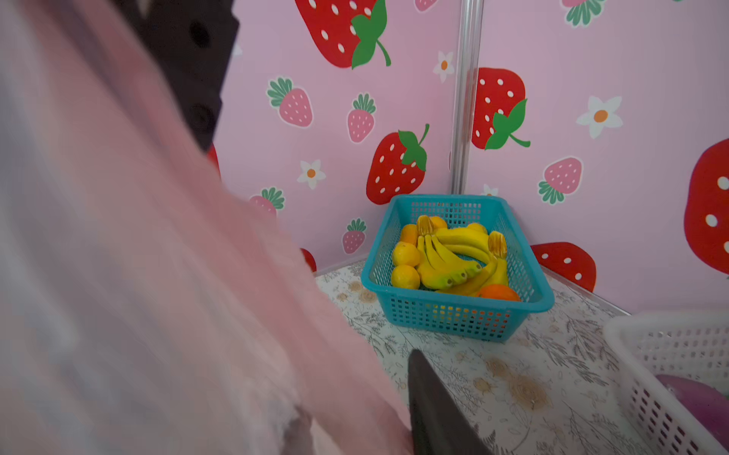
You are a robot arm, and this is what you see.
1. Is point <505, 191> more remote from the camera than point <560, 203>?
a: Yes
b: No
a
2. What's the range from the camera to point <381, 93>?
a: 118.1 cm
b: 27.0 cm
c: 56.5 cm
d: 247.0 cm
c
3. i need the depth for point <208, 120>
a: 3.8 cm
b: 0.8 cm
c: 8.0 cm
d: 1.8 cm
c
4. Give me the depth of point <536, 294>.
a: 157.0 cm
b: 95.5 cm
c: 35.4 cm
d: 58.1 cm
c
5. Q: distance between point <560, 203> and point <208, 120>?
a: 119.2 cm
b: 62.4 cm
b
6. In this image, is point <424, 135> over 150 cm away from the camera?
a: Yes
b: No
b
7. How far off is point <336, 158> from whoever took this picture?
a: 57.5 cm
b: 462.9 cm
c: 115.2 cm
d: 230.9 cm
a
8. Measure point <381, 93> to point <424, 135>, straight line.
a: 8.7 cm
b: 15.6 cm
b
